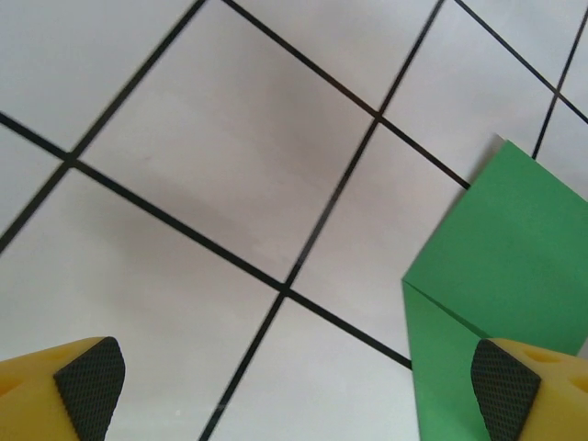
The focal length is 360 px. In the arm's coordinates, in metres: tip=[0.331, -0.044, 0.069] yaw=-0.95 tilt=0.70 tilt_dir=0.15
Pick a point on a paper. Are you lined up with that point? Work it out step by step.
Paper: pixel (514, 277)
Where the gripper would land if lowered straight down: (243, 326)
Gap right in the picture ≈ 0.154 m
Gap up in the picture ≈ 0.020 m
Picture right, in the arm's axes = (cos(yaw), sin(yaw)) = (cos(-0.95), sin(-0.95)) = (0.582, -0.813)
Picture up, in the arm's axes = (-sin(yaw), cos(yaw)) = (0.813, 0.582)
Move = gap right · picture right + gap up · picture up = 0.154 · (0.582, -0.813) + 0.020 · (0.813, 0.582) = (0.106, -0.114) m
New position = tip + move = (0.331, -0.044) + (0.106, -0.114) = (0.437, -0.158) m
Distance to move = √(0.106² + (-0.114)²) = 0.156 m
Lined up (within 0.02 m)? 0.156 ≥ 0.02, so no
